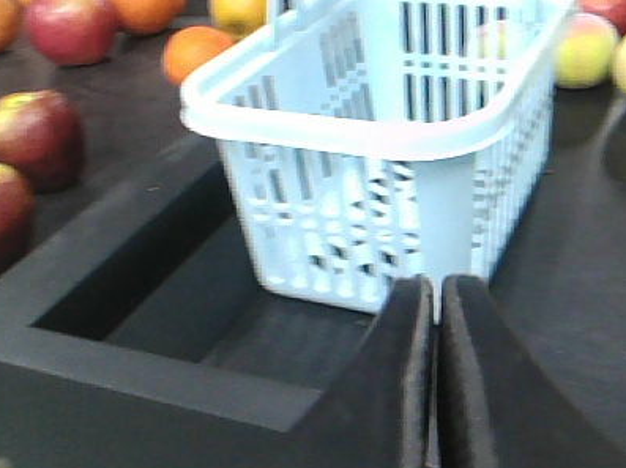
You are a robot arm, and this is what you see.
Question: Is 730 mm more than the distance from the fingertips to the basket? Answer yes or no.
Answer: Yes.

